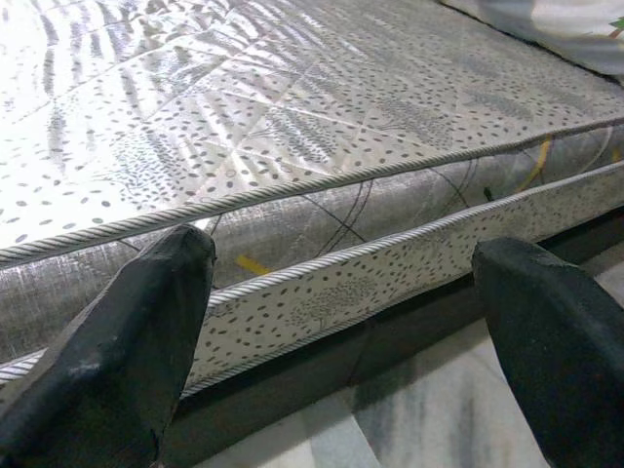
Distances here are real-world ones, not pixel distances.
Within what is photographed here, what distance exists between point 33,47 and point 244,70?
0.813ft

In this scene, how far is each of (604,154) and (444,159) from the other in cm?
32.7

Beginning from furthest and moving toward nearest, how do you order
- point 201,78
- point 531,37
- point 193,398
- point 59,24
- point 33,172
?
point 531,37 > point 59,24 > point 201,78 > point 193,398 > point 33,172

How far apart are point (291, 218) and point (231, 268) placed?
2.49 inches

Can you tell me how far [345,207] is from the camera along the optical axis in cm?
35.3

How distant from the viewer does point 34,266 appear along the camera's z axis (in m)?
0.251

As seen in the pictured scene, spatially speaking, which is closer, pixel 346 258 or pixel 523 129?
pixel 346 258

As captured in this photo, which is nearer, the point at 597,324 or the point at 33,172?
the point at 597,324

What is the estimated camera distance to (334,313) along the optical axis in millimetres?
437

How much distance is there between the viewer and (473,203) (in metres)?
0.447

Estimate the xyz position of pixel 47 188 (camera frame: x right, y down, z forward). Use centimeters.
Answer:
(-20.1, -3.2, 29.7)

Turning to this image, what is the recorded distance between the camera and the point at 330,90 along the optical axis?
489 mm

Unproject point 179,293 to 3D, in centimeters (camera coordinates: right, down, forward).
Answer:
(-2.6, 1.2, 7.6)

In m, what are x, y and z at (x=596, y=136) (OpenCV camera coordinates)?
(0.389, -0.130, 0.544)

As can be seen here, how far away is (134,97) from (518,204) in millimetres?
468

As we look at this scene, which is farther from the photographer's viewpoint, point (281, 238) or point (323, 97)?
point (323, 97)

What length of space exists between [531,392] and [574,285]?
0.075ft

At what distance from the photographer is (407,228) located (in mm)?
402

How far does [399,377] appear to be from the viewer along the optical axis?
68.9 centimetres

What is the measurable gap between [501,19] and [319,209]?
2.507 ft

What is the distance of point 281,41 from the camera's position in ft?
1.943

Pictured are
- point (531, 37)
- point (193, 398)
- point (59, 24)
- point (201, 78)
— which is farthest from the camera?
point (531, 37)

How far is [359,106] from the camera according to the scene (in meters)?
0.467
